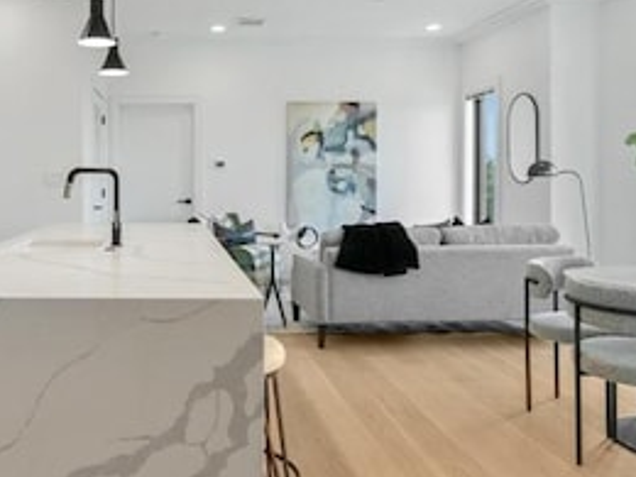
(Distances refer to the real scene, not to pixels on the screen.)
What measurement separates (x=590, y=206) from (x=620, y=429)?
3711 millimetres

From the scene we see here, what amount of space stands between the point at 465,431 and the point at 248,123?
207 inches

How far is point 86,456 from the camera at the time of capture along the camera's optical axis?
1530 mm

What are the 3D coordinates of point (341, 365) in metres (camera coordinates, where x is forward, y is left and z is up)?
(4.35, -0.10, -0.77)

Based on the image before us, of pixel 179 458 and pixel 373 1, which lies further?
pixel 373 1

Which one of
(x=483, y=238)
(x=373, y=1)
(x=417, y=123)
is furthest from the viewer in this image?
(x=417, y=123)

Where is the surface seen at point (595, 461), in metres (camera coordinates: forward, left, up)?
(3.11, -1.07, -0.89)

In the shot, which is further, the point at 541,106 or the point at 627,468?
the point at 541,106

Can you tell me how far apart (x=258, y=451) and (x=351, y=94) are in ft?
22.8

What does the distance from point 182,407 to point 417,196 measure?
712 cm

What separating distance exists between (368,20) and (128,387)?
20.4 ft

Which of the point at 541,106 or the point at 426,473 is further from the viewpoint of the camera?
the point at 541,106

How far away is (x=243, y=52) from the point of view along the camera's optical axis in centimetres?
779

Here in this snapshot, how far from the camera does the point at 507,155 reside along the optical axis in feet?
24.5

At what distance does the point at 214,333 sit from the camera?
5.16ft

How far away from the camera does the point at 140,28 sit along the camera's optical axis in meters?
6.81

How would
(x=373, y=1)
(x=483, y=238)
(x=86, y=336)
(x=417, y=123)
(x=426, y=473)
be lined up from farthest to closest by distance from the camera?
(x=417, y=123)
(x=373, y=1)
(x=483, y=238)
(x=426, y=473)
(x=86, y=336)

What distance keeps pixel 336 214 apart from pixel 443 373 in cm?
408

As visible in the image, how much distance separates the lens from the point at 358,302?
482 centimetres

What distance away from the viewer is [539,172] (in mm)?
5849

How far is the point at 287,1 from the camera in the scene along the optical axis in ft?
20.1

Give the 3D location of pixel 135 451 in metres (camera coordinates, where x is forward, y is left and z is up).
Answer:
(1.55, 0.43, -0.50)

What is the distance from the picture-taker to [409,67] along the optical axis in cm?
836
